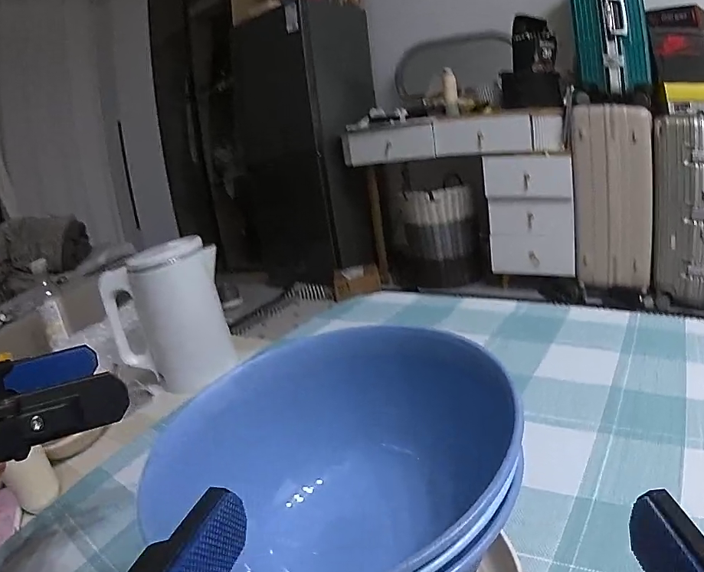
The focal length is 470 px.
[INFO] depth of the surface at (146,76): 2.99 m.
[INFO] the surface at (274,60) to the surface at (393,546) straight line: 2.53 m.
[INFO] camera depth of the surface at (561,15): 1.91 m.
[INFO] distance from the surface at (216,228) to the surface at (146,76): 1.33 m.
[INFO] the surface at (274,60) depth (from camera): 2.30 m.
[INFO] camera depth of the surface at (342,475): 0.26 m.
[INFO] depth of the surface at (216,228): 3.14 m.
